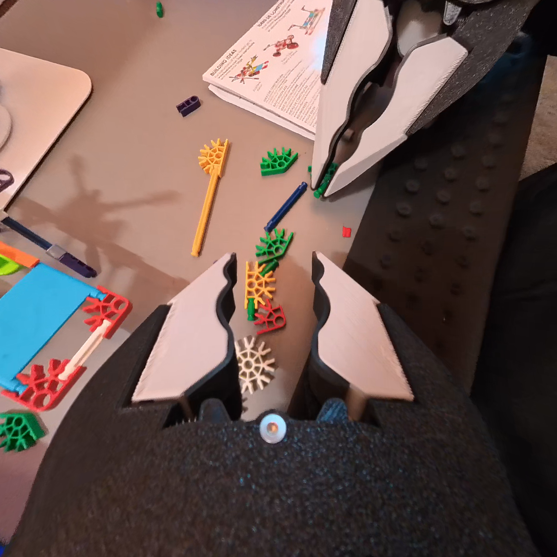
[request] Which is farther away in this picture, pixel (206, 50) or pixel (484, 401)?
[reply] pixel (206, 50)
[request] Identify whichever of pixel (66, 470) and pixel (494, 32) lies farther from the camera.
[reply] pixel (494, 32)
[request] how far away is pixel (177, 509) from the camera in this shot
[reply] 1.6 in
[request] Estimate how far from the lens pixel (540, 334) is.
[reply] 5.3 in
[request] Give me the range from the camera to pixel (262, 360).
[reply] 6.7 in
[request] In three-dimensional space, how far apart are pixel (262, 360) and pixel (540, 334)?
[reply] 6.7 in
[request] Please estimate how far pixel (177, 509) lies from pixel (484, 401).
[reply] 7.4 in
